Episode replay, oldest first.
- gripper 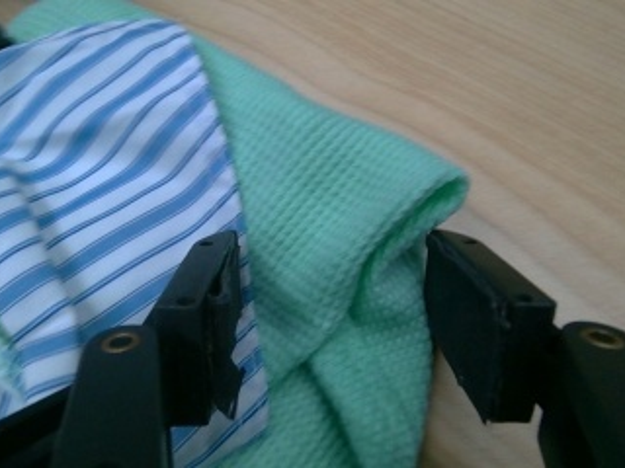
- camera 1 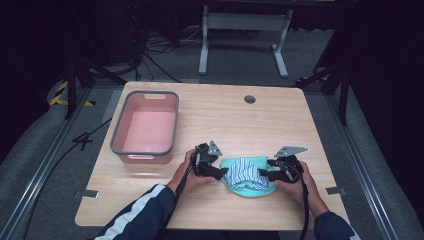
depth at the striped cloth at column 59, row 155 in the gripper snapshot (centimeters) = 10.7
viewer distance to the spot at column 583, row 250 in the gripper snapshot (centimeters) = 11.8
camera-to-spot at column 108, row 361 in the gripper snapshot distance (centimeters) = 5.9
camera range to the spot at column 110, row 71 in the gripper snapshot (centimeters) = 11.0
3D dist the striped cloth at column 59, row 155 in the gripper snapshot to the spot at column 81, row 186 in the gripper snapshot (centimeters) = 1.3
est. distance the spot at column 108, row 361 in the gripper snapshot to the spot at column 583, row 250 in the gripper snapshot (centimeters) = 11.9
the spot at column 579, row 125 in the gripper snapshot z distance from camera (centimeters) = 13.5
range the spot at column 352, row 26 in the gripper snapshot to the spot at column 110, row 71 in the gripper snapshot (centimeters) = 8.8
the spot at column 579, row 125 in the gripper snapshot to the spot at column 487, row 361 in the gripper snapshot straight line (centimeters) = 9.8
